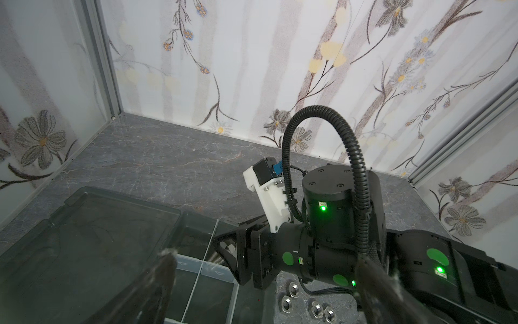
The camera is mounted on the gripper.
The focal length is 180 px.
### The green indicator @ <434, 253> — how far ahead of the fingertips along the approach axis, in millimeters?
Approx. 45 mm.

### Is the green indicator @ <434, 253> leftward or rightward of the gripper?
Should be right.

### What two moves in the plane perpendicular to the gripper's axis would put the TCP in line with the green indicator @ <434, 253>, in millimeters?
You'd move 152 mm to the right and 54 mm down.

